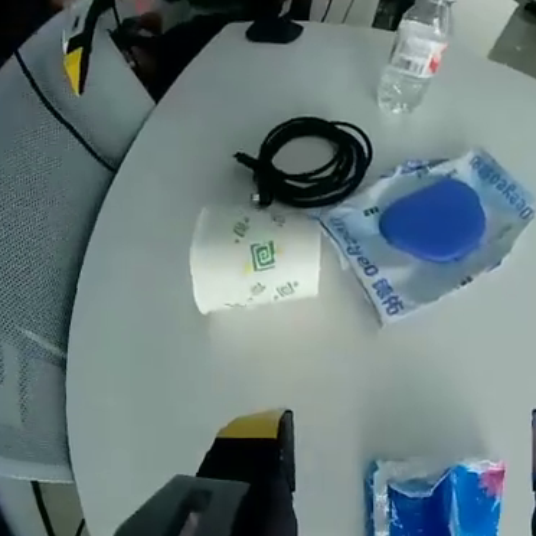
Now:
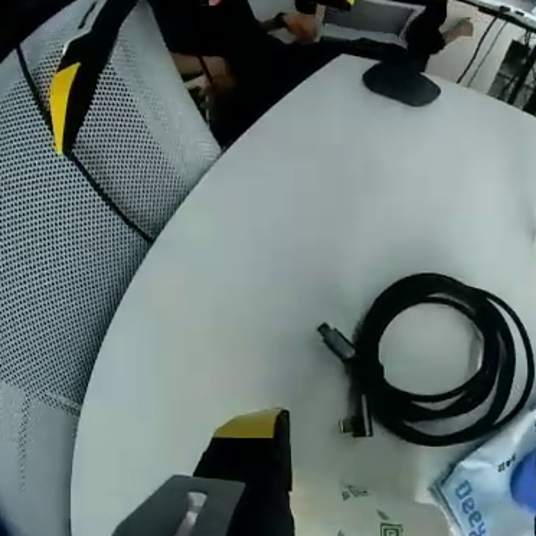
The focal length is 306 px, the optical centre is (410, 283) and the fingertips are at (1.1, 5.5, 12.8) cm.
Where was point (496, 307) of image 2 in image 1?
[346, 129]
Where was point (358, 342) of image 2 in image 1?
[259, 158]
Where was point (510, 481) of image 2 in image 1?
[380, 228]
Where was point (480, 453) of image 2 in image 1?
[346, 203]
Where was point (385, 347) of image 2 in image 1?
[276, 159]
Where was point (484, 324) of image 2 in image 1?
[340, 141]
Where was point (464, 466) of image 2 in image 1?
[336, 211]
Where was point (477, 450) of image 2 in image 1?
[343, 201]
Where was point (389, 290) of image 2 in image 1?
[275, 130]
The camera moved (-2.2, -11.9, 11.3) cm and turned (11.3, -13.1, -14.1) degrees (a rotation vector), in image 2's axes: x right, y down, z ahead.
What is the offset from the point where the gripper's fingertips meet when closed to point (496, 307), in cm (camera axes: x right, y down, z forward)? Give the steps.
In image 1: (346, 129)
Lens distortion: too large to triangulate
Estimated depth ≈ 20.4 cm
Right of the camera ≈ 5.9 cm
Down from the camera ≈ 1.7 cm
Offset = (right, down, depth) - fingertips = (5.9, 1.7, 20.4) - (1.1, 5.5, 12.8) = (4.8, -3.8, 7.6) cm
Between the fingers? no
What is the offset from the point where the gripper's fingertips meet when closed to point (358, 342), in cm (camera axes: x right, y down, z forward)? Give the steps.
In image 1: (259, 158)
Lens distortion: too large to triangulate
Estimated depth ≈ 17.3 cm
Right of the camera = (x - centre x) × depth / focal length = (358 - 410) × 17.3 / 306 = -2.9 cm
Down from the camera = (y - centre y) × depth / focal length = (342 - 283) × 17.3 / 306 = 3.3 cm
Offset = (right, down, depth) - fingertips = (-2.9, 3.3, 17.3) - (1.1, 5.5, 12.8) = (-4.0, -2.2, 4.5) cm
Between the fingers? no
